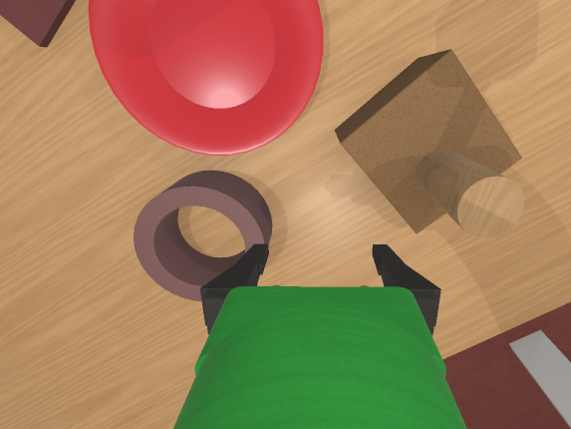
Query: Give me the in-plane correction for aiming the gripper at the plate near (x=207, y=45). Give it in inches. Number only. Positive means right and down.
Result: -3.6, -4.7
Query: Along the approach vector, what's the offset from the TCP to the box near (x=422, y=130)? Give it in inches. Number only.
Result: 2.1
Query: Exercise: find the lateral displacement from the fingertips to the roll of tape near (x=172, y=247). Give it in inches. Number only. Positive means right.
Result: -5.4
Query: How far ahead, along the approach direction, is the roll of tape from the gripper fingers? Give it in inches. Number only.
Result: 3.9
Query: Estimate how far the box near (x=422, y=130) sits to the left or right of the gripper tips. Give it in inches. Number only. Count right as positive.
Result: 2.7
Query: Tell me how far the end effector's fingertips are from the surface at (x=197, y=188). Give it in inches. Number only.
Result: 4.8
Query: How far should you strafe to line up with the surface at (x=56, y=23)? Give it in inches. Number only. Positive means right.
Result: -8.1
